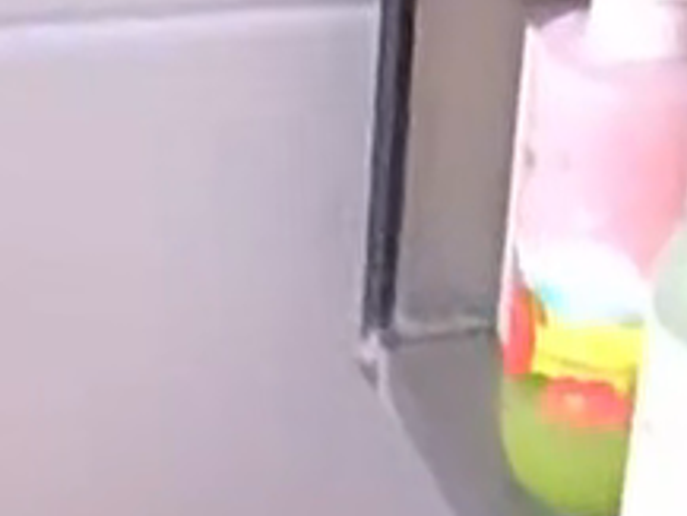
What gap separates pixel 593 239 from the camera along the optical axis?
24.56 inches

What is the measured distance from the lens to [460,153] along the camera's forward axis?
0.760 m

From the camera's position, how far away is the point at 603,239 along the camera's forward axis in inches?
24.51

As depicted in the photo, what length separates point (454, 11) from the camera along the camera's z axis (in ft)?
2.481

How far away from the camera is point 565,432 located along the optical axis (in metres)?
0.653

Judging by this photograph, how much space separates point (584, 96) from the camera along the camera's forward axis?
0.620 m

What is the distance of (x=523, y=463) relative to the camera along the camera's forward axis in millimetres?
667

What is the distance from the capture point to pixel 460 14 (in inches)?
29.75
